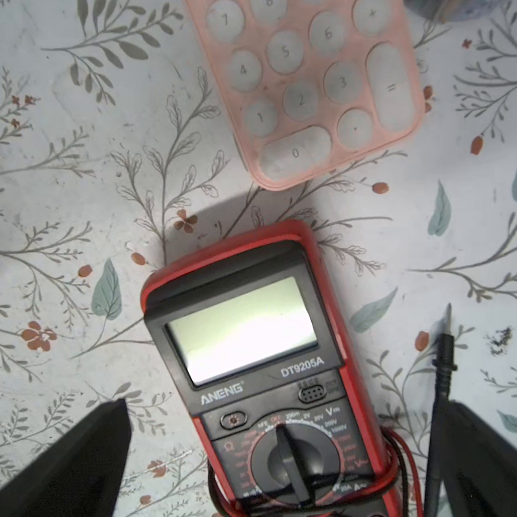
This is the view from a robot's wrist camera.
How far forward must the end effector still travel before its fingertips draw even with the pink calculator at (312, 63)? Report lengths in cm. Leave out the unit.
Answer: 10.5
Tell me which way, left or right, the TCP should go for the red multimeter at (240, 331).
Answer: left
Determine the lateral and vertical displacement of the end effector required to align it with the pink calculator at (312, 63) in the gripper's frame. Report lengths in cm. Leave out the unit. Use signs: + is right and up.
Answer: 1.1, 8.5
